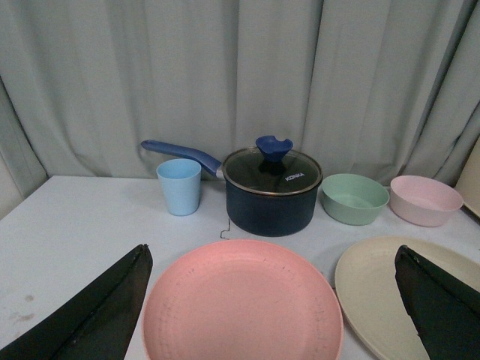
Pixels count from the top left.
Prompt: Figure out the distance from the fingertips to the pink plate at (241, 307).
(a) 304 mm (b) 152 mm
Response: a

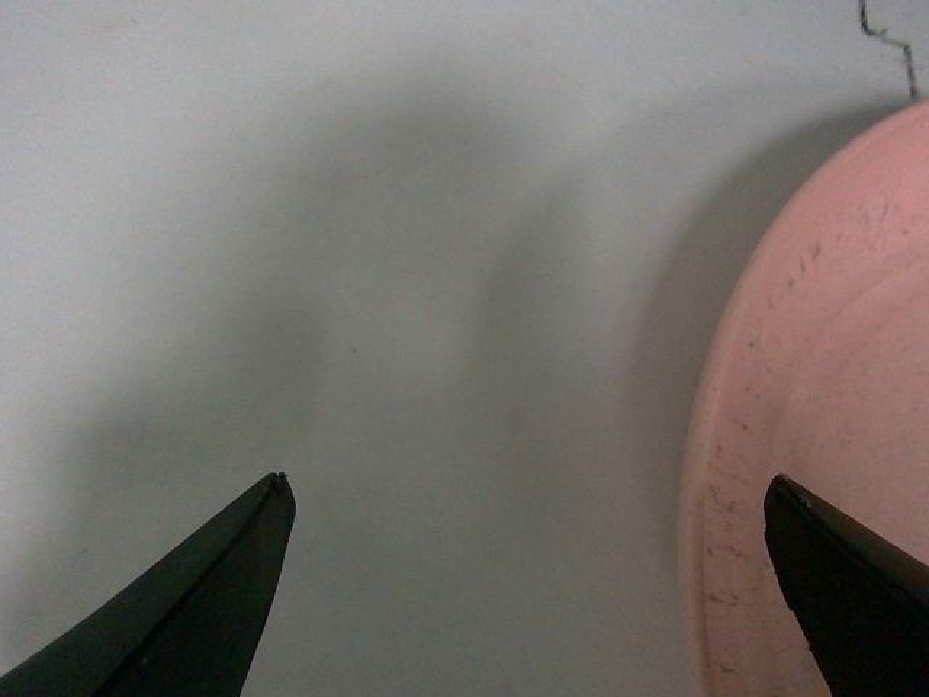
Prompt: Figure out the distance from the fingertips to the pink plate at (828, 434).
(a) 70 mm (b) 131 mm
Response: a

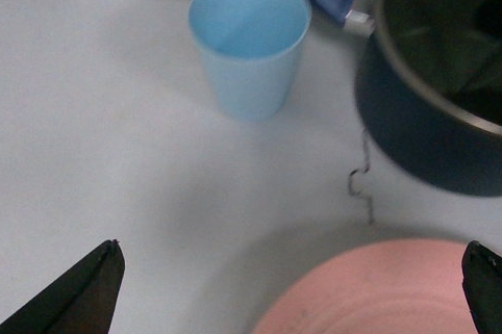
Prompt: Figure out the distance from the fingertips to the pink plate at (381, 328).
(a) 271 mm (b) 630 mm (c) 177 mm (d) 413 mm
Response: c

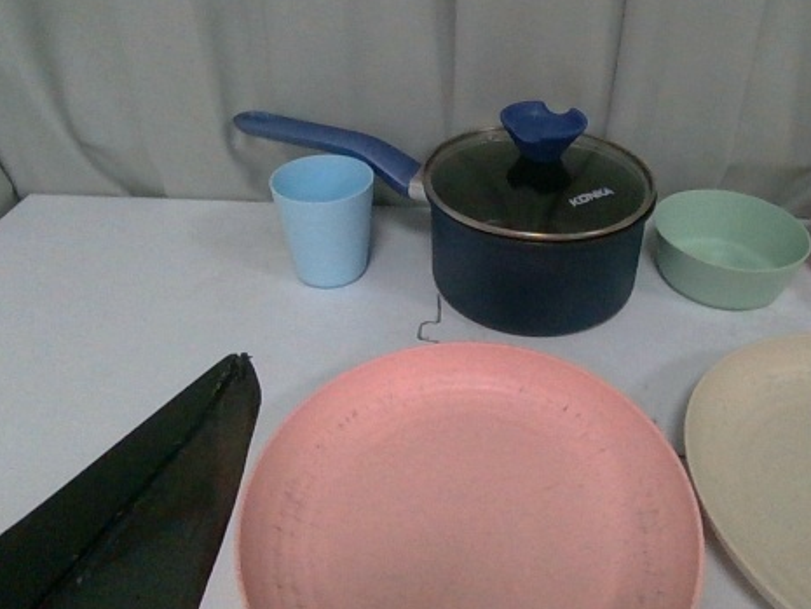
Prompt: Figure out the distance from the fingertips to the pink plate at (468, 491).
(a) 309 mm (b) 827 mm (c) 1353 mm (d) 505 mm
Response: a

